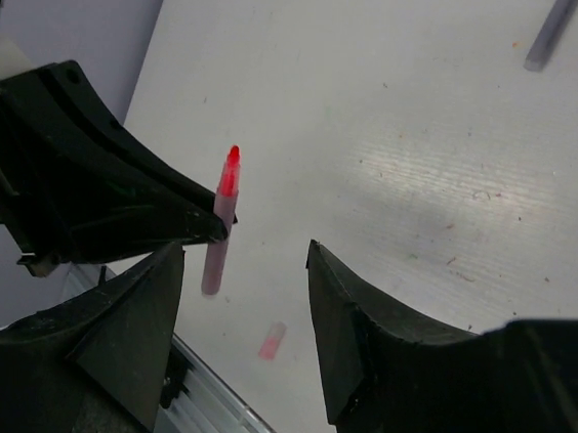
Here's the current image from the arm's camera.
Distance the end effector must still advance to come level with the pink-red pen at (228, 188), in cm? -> 4.8 cm
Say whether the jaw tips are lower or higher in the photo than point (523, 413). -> higher
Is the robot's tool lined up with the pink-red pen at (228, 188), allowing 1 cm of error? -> no
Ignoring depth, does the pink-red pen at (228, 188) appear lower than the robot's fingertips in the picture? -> no
